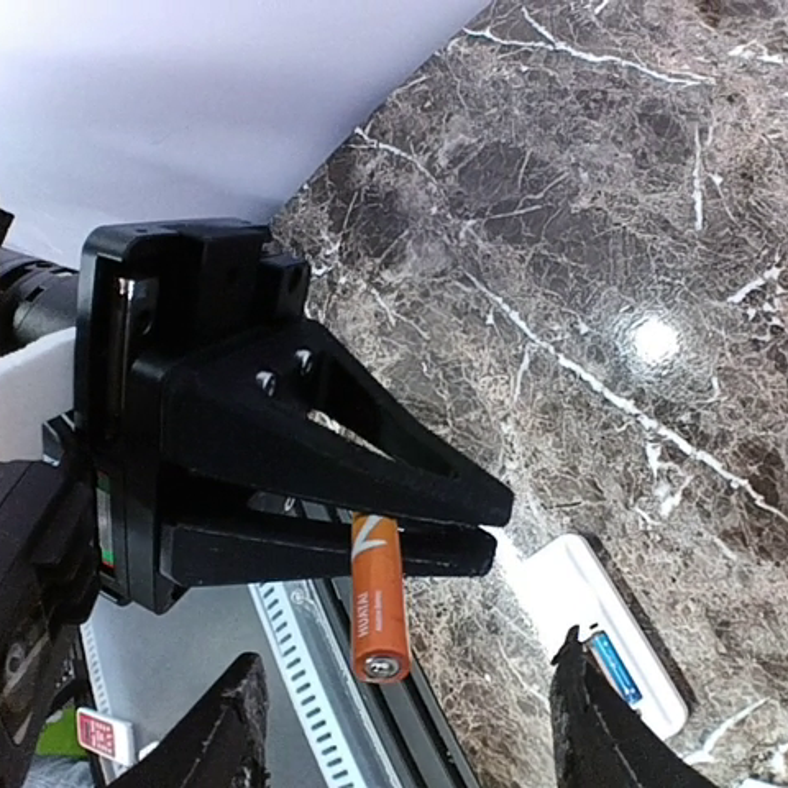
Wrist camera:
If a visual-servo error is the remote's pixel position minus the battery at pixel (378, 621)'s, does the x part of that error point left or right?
right

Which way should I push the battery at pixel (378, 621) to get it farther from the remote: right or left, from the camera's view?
left

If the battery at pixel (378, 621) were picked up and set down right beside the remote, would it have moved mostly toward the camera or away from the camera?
away from the camera

